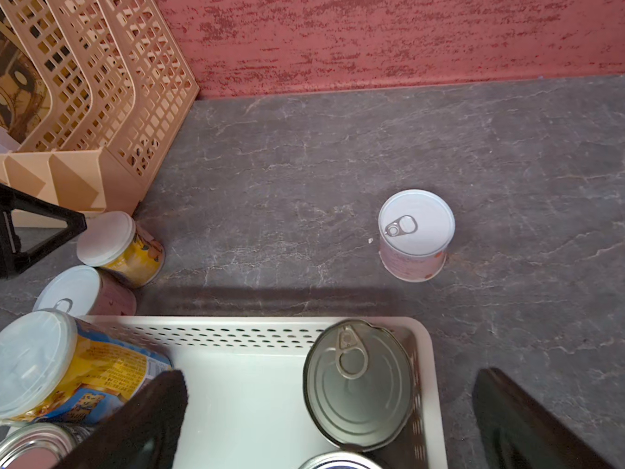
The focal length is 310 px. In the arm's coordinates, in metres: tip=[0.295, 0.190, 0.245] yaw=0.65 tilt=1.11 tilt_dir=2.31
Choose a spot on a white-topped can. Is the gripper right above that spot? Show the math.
White-topped can: at (418, 223)
Where the gripper would land: (364, 426)
Gap right in the image ≈ 0.062 m
Gap up in the image ≈ 0.166 m
Image right, in the arm's axes = (cos(yaw), sin(yaw)) = (cos(0.65), sin(0.65)) = (0.796, 0.605)
Image up, in the arm's axes = (-sin(yaw), cos(yaw)) = (-0.605, 0.796)
Move = gap right * image right + gap up * image up = 0.062 * (0.796, 0.605) + 0.166 * (-0.605, 0.796) = (-0.051, 0.170) m
Target = tip + move = (0.295, 0.190) + (-0.051, 0.170) = (0.244, 0.360) m
Distance to move = sqrt((-0.051)^2 + 0.170^2) = 0.177 m
Lined up (within 0.02 m)? 0.177 >= 0.02, so no
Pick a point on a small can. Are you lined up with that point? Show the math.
Small can: at (115, 246)
Where the gripper would land: (364, 426)
Gap right in the image ≈ -0.273 m
Gap up in the image ≈ 0.165 m
Image right, in the arm's axes = (cos(yaw), sin(yaw)) = (cos(0.65), sin(0.65)) = (0.796, 0.605)
Image up, in the arm's axes = (-sin(yaw), cos(yaw)) = (-0.605, 0.796)
Move = gap right * image right + gap up * image up = -0.273 * (0.796, 0.605) + 0.165 * (-0.605, 0.796) = (-0.317, -0.034) m
Target = tip + move = (0.295, 0.190) + (-0.317, -0.034) = (-0.022, 0.156) m
Distance to move = sqrt((-0.317)^2 + (-0.034)^2) = 0.319 m
Lined up (within 0.02 m)? 0.319 >= 0.02, so no
